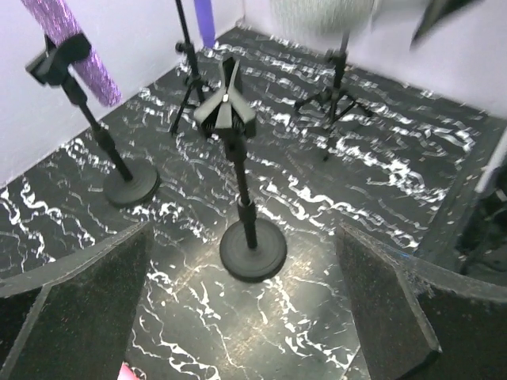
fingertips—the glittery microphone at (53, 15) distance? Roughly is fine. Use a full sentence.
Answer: The glittery microphone at (53, 15) is located 39 cm from the end effector's fingertips.
